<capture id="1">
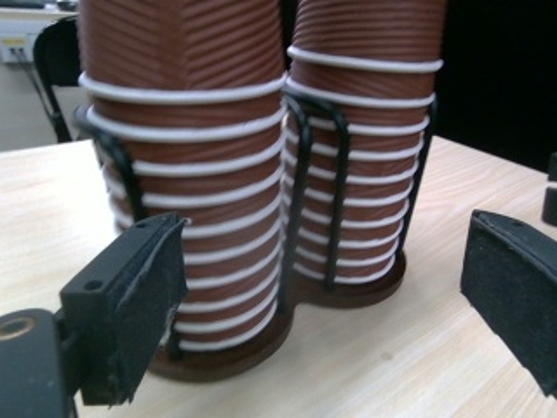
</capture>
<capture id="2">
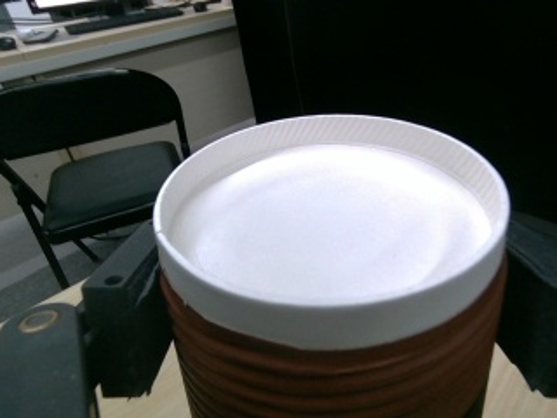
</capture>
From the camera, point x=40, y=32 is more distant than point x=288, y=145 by 1231 millimeters.
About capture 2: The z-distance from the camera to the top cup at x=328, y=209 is 79 millimeters.
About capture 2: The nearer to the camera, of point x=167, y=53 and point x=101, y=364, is point x=101, y=364.
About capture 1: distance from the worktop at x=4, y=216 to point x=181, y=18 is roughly 289 millimeters
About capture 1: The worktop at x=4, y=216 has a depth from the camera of 322 millimeters.
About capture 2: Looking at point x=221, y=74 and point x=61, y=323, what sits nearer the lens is point x=61, y=323.
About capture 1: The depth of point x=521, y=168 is 487 millimeters.
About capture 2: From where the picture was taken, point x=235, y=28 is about 1541 millimeters away.
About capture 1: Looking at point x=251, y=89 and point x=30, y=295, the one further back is point x=30, y=295.
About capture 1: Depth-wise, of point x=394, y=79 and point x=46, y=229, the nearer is point x=394, y=79.
